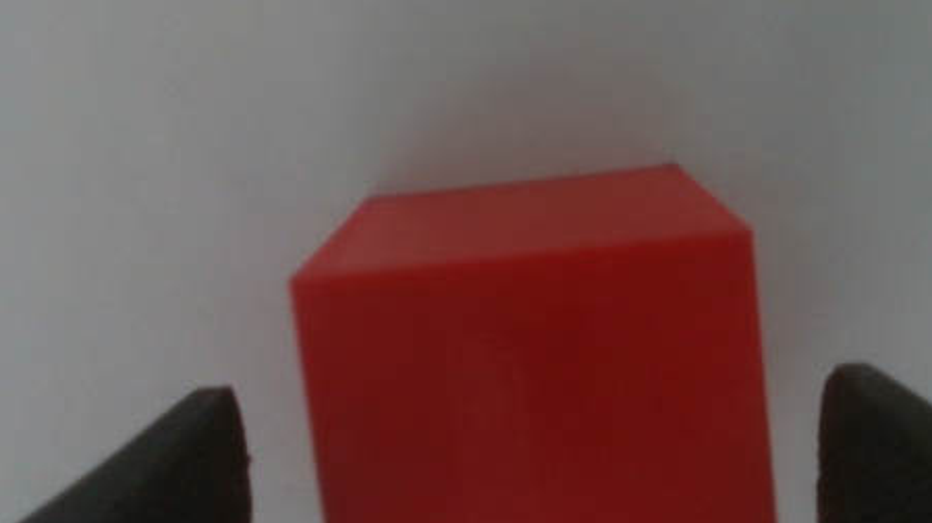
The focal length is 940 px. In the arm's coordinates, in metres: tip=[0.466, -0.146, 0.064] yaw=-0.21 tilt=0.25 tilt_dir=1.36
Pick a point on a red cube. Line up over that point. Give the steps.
Red cube: pixel (534, 380)
Spot straight below the gripper: (552, 435)
Error right in the picture ≈ -0.002 m
Error up in the picture ≈ 0.011 m
Picture right, in the arm's axes = (cos(yaw), sin(yaw)) = (cos(-0.21), sin(-0.21)) = (0.978, -0.208)
Picture up, in the arm's axes = (-sin(yaw), cos(yaw)) = (0.208, 0.978)
Move = error right · picture right + error up · picture up = -0.002 · (0.978, -0.208) + 0.011 · (0.208, 0.978) = (0.000, 0.011) m
Target = tip + move = (0.466, -0.146) + (0.000, 0.011) = (0.466, -0.135) m
Distance to move = √(0.000² + 0.011²) = 0.011 m
Lined up before moving (within 0.02 m)? 0.011 < 0.02, so yes
